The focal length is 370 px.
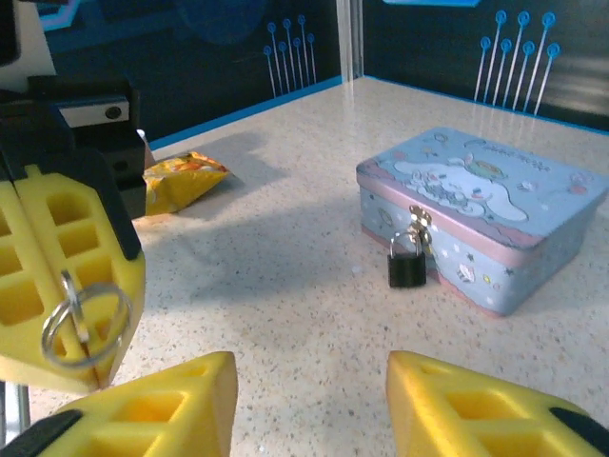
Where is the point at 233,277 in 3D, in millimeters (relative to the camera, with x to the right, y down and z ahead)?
(-71, 44, 366)

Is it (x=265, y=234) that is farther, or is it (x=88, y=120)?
(x=265, y=234)

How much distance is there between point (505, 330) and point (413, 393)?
0.827 feet

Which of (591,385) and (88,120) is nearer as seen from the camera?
(88,120)

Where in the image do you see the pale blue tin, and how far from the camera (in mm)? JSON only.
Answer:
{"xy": [484, 205], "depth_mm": 287}

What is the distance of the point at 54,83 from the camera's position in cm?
13.0

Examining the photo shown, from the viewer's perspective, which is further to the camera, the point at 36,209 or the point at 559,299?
the point at 559,299

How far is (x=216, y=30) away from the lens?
2.249 ft

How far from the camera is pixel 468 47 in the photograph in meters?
0.647

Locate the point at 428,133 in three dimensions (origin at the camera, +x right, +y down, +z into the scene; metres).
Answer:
(0.130, -0.105, 0.394)

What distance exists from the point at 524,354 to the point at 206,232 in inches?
13.02

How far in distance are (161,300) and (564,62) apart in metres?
0.631

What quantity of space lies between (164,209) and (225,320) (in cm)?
19.8

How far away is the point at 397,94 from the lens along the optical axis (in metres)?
0.719

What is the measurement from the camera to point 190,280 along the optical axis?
1.214ft

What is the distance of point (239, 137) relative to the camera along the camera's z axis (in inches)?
25.19

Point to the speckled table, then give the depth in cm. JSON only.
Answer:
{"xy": [286, 286], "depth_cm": 34.8}

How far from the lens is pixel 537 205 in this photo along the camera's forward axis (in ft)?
0.914

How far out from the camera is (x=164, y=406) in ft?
0.236

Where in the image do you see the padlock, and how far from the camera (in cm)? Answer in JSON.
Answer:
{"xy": [407, 262], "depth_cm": 31.7}
